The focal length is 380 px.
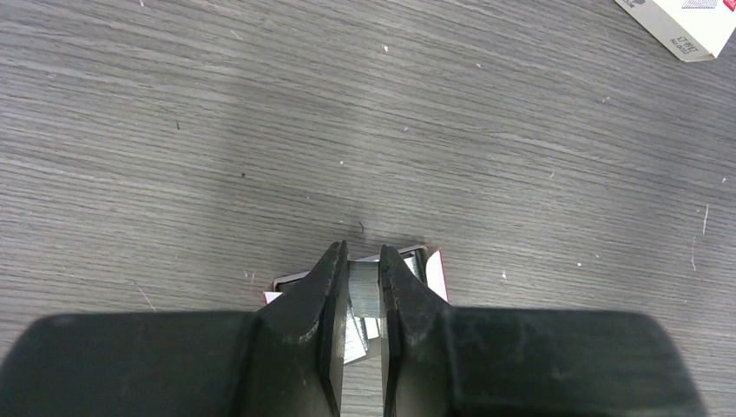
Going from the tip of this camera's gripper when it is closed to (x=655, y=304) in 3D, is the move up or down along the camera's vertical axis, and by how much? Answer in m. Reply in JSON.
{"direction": "down", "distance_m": 0.035}

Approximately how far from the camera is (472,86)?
173 millimetres

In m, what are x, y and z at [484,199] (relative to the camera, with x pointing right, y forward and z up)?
(0.057, 0.181, 0.006)

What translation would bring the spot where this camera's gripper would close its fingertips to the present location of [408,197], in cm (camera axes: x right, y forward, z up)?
(2.1, 2.3, 2.4)

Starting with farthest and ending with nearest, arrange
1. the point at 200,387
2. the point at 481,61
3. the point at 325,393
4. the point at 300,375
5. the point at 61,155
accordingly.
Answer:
the point at 481,61 > the point at 61,155 > the point at 325,393 > the point at 300,375 > the point at 200,387

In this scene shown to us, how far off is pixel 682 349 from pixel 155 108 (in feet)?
1.002

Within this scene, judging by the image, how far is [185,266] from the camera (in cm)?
15.5

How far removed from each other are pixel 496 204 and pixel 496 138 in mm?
32

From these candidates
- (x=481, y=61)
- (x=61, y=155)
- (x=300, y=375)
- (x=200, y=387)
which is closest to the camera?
(x=200, y=387)

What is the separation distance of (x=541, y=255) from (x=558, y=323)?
0.174 m

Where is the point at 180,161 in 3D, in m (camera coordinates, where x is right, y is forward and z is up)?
(-0.075, 0.150, 0.020)

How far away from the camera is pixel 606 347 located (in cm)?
3.2

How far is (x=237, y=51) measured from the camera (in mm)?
150

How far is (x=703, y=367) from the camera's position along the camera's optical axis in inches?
8.86

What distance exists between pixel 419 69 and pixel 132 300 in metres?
0.156

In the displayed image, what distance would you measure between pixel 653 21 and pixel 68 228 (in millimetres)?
277

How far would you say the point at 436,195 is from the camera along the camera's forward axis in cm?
17.5

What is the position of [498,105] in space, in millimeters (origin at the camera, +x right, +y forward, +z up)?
(62, 177, 50)

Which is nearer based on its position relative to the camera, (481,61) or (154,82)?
(154,82)

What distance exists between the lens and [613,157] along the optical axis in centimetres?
19.4

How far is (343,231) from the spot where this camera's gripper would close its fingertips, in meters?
0.022

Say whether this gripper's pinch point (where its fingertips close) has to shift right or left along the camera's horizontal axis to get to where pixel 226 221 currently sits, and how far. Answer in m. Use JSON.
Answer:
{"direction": "left", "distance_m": 0.056}

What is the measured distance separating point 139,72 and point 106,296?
0.090 meters

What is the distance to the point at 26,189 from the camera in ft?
0.457

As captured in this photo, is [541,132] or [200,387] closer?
[200,387]

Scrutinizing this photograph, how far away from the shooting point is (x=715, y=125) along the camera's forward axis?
0.676 ft

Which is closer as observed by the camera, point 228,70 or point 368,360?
point 228,70
